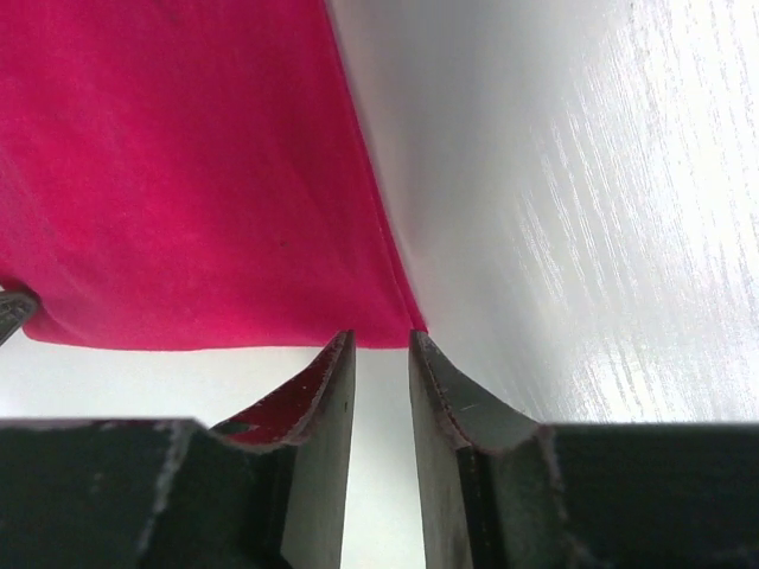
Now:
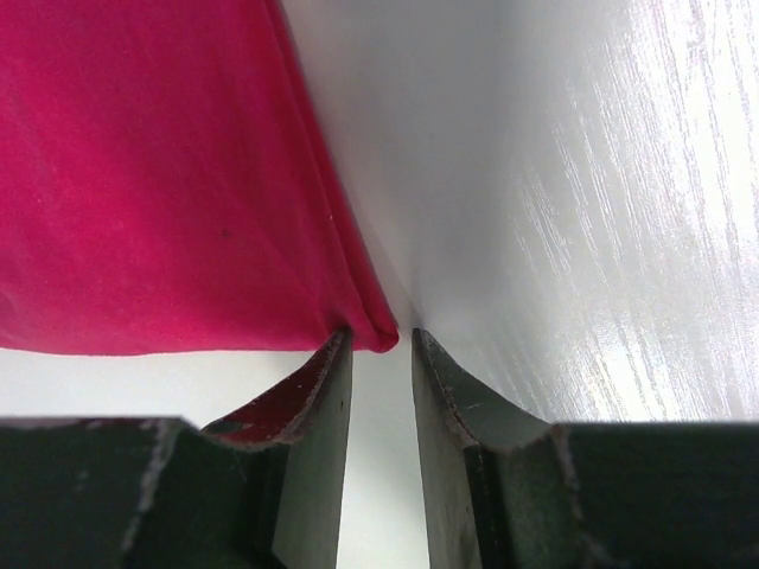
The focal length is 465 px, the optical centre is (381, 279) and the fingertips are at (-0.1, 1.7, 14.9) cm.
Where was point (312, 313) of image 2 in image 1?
[352, 312]
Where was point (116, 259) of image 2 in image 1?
[187, 265]
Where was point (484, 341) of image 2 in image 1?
[490, 345]
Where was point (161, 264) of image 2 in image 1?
[225, 270]
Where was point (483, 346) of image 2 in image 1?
[489, 349]
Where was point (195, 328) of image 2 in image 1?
[249, 326]
